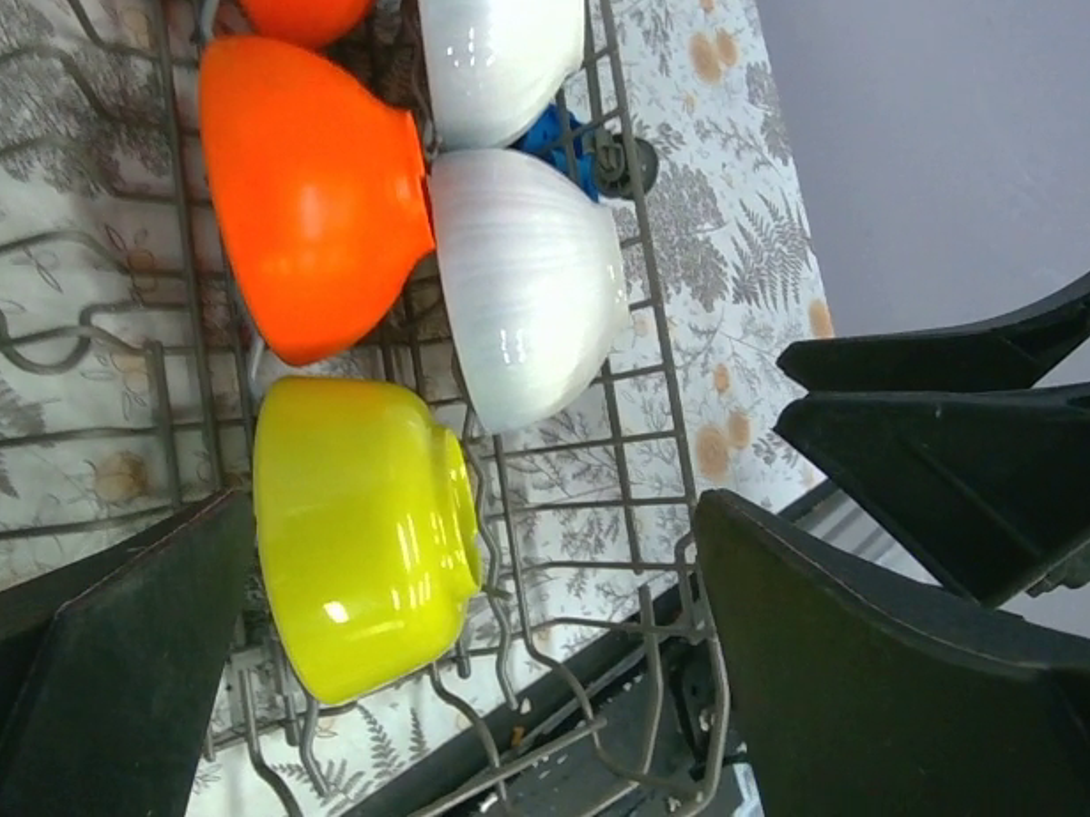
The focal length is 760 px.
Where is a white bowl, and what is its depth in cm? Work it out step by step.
Pixel: (529, 241)
Edges: (510, 151), (556, 411)
Size in the image = sqrt((556 - 510)^2 + (411 - 151)^2) = 264 px
Physical size: about 10.1 cm
Distance = focal length * physical size / size in the image = 760 * 10.1 / 264 = 29.1 cm
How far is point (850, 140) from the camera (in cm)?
68.2
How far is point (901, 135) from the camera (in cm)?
65.4
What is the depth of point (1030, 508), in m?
0.21
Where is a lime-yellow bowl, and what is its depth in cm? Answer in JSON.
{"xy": [367, 526], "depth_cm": 21.8}
